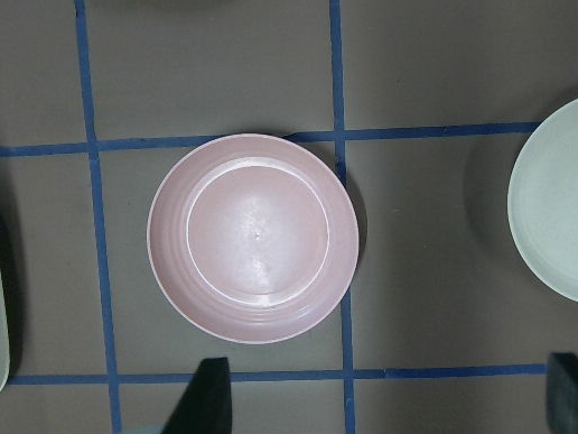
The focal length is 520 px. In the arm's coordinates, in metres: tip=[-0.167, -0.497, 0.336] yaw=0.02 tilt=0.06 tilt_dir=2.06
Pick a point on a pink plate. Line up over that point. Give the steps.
Pink plate: at (253, 233)
Spot straight below the gripper: (370, 217)
Error right in the picture ~ -0.115 m
Error up in the picture ~ -0.015 m
Picture right, in the arm's axes = (cos(yaw), sin(yaw)) = (cos(0.02), sin(0.02)) = (1.000, 0.020)
Picture up, in the arm's axes = (-sin(yaw), cos(yaw)) = (-0.020, 1.000)
Move = error right * picture right + error up * picture up = -0.115 * (1.000, 0.020) + (-0.015) * (-0.020, 1.000) = (-0.115, -0.017) m
Target = tip + move = (-0.167, -0.497) + (-0.115, -0.017) = (-0.282, -0.514) m
Length of the move = sqrt((-0.115)**2 + (-0.017)**2) = 0.116 m
Lined up before moving (within 0.02 m)? 0.116 >= 0.02, so no
